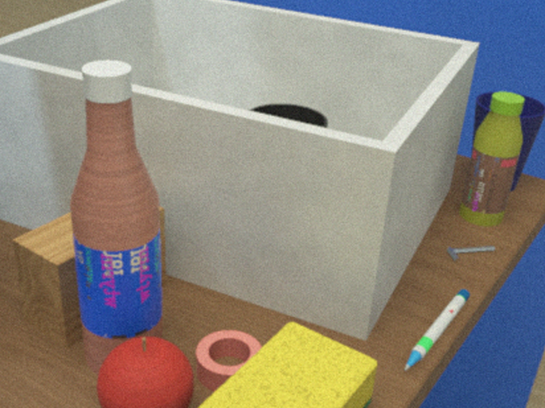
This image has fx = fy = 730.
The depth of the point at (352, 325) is 0.59 m.
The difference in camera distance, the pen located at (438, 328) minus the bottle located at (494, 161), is -0.13 m.
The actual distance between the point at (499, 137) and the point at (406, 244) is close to 0.16 m.
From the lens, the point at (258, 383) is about 0.48 m away.
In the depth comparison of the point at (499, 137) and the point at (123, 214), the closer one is the point at (123, 214).
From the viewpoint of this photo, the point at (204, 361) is 0.53 m away.
